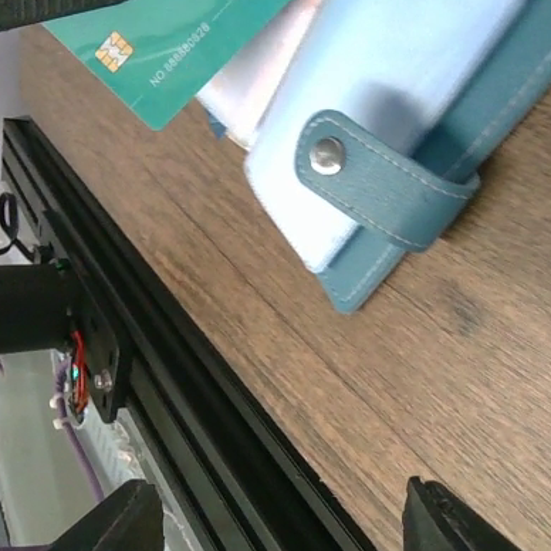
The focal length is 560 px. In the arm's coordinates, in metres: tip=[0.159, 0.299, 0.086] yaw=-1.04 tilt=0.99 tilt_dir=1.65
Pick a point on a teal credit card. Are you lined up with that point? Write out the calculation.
Teal credit card: pixel (155, 47)
Going straight down, the gripper lands at: (522, 439)
Gap right in the picture ≈ -0.098 m
Gap up in the picture ≈ 0.116 m
Picture right, in the arm's axes = (cos(yaw), sin(yaw)) = (cos(-1.04), sin(-1.04)) = (0.506, -0.862)
Picture up, in the arm's axes = (-sin(yaw), cos(yaw)) = (0.862, 0.506)
Move = gap right · picture right + gap up · picture up = -0.098 · (0.506, -0.862) + 0.116 · (0.862, 0.506) = (0.050, 0.143) m
Target = tip + move = (0.159, 0.299) + (0.050, 0.143) = (0.209, 0.442) m
Length of the move = √(0.050² + 0.143²) = 0.151 m
Lined up (within 0.02 m)? 0.151 ≥ 0.02, so no
